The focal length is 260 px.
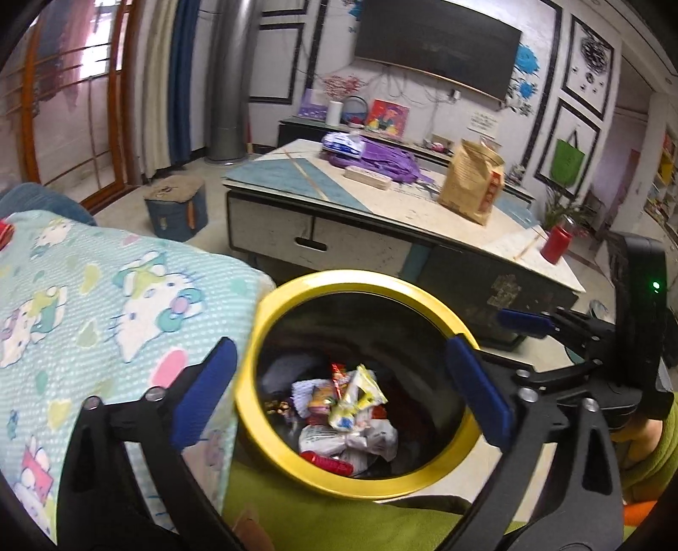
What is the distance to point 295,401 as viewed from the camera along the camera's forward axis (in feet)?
1.288

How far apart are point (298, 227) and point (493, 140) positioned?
1912 mm

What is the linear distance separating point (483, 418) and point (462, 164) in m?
0.829

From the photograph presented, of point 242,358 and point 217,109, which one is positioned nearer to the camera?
point 242,358

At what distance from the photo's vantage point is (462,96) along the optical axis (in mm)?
1533

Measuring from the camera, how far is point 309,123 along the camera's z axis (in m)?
1.663

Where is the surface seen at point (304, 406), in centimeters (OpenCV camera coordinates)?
(-5.6, 21.4, 38.9)

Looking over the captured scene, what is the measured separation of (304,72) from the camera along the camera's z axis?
172.5 centimetres

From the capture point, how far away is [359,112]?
1.820 m

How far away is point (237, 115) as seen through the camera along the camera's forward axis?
178.6 cm

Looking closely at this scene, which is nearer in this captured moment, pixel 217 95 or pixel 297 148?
pixel 297 148

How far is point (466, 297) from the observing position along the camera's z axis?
2.534 ft

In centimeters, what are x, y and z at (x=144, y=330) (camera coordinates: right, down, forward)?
(-14.9, 4.3, 15.7)

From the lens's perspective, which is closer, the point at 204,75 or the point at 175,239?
the point at 175,239

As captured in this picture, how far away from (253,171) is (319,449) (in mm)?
809

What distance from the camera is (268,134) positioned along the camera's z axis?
2131mm

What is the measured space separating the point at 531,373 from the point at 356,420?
33.0 cm

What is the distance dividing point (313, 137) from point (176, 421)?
6.259 feet

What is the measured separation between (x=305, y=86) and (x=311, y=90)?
0.089m

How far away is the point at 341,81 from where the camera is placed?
161.5 cm

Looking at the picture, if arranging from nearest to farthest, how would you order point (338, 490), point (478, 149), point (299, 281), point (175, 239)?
point (338, 490) → point (299, 281) → point (478, 149) → point (175, 239)

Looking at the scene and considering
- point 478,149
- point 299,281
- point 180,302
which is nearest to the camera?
point 180,302

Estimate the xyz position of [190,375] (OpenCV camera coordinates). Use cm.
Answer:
(-5.5, 3.8, 8.1)
